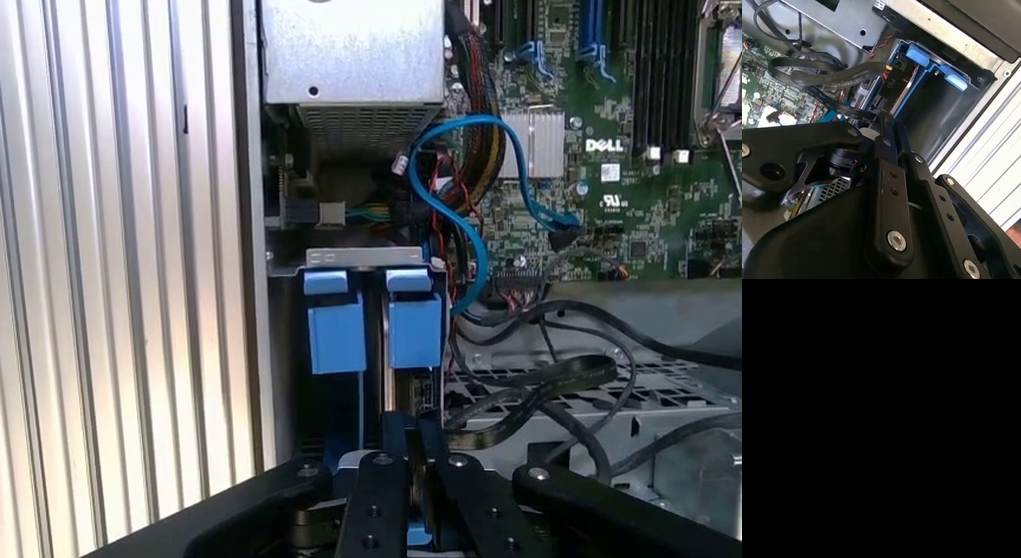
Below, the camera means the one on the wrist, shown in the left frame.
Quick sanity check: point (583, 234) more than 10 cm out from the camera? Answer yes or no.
yes
